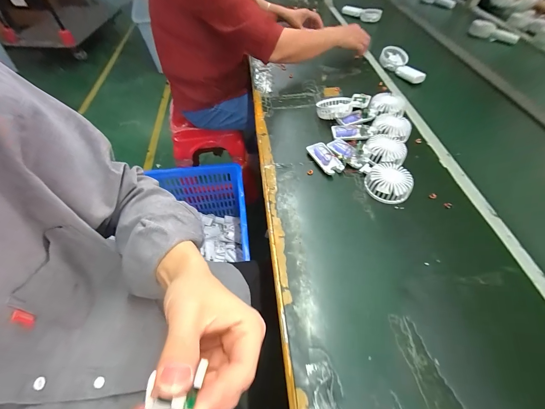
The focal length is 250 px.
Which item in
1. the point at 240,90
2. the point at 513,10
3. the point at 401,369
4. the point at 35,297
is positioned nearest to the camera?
the point at 35,297

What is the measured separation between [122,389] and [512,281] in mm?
584

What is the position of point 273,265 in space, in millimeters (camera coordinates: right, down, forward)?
(2, 106, 428)

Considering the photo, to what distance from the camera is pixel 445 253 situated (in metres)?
0.422

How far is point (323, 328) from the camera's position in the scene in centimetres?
36.3

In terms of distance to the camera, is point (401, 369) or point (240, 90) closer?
point (401, 369)

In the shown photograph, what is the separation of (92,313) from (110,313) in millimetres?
21

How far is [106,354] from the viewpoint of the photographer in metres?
0.317

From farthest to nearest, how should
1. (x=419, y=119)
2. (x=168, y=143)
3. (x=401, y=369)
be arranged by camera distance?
(x=168, y=143) > (x=419, y=119) > (x=401, y=369)

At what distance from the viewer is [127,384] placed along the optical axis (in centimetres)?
31.8

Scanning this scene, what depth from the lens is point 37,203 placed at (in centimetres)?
22.6

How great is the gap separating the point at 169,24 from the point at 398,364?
924 millimetres

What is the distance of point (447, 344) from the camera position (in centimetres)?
34.4

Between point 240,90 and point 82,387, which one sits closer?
point 82,387

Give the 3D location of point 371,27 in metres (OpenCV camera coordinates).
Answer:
(0.451, -0.809, 1.128)

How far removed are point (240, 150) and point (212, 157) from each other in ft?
1.742

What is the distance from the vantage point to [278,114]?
2.210ft

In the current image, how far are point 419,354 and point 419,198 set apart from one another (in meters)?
0.279

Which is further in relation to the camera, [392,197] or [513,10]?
[513,10]

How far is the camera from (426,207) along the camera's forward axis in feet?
1.569

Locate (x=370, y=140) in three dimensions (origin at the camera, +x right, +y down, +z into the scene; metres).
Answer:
(0.225, -0.148, 0.568)

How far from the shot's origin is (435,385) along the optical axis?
318mm

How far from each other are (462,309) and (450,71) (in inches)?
27.82
